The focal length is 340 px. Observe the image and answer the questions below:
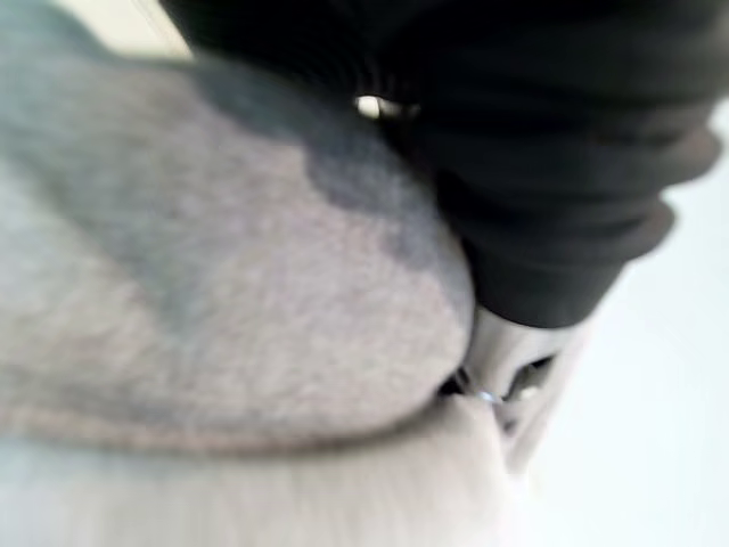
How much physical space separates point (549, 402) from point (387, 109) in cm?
7.9

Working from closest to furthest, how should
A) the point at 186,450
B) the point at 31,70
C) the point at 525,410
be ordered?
the point at 31,70 → the point at 186,450 → the point at 525,410

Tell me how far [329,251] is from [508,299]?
0.04 m

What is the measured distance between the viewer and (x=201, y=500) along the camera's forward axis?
0.202 ft

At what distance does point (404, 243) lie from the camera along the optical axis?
7.0cm

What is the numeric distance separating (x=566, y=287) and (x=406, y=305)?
3.2 centimetres

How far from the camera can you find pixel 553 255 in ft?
0.20

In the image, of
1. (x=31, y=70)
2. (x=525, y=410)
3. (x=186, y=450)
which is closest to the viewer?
(x=31, y=70)

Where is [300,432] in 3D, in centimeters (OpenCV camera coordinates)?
(-1.6, 3.2, 7.4)

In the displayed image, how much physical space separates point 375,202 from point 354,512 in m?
0.06

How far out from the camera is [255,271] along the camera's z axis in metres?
0.06

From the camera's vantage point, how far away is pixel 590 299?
2.73 inches

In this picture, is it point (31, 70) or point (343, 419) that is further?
point (343, 419)

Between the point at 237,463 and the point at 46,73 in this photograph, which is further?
the point at 237,463

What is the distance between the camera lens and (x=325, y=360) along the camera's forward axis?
0.07m

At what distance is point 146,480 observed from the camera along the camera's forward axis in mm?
62

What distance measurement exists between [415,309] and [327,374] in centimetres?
2.3

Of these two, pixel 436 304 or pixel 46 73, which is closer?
pixel 46 73

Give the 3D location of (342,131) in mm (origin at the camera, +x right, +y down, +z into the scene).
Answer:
(-6, -28, 63)

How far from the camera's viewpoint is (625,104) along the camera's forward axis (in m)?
0.05

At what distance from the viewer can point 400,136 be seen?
0.07 meters

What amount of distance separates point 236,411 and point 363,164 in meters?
0.05

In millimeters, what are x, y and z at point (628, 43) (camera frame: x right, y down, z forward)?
(30, -28, 41)
